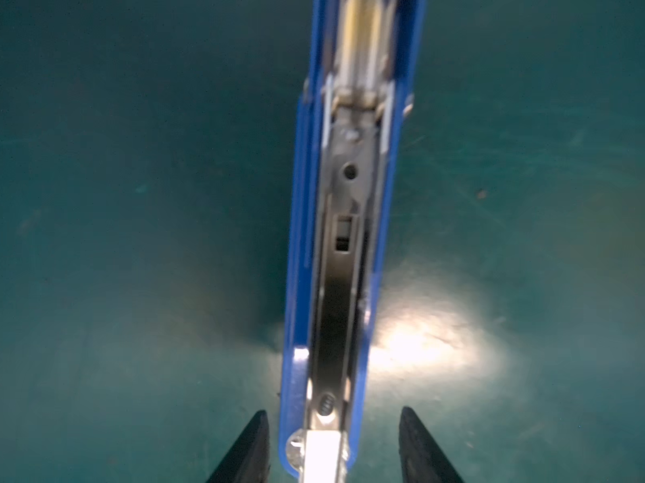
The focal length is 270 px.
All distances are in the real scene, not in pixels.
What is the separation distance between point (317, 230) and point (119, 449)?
0.478ft

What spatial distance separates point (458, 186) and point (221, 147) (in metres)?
0.083

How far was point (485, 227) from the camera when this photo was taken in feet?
0.324

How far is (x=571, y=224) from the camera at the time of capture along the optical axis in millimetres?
98

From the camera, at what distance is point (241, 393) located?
0.390 ft

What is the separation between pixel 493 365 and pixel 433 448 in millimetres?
63

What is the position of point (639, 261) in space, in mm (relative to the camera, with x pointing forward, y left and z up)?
(100, -124, -7)

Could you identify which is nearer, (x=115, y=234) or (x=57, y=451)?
(x=115, y=234)

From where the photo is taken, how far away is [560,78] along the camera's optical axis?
0.285ft

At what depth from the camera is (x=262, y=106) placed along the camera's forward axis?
9.1cm

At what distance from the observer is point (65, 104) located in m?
0.092

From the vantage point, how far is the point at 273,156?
95mm

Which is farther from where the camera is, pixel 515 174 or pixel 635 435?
pixel 635 435

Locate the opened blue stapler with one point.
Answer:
(337, 250)

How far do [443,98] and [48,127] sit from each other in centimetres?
12.8

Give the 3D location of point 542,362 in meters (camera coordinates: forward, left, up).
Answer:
(0.112, -0.097, -0.050)

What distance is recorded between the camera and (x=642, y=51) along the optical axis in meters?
0.085

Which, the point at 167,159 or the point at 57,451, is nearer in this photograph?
the point at 167,159
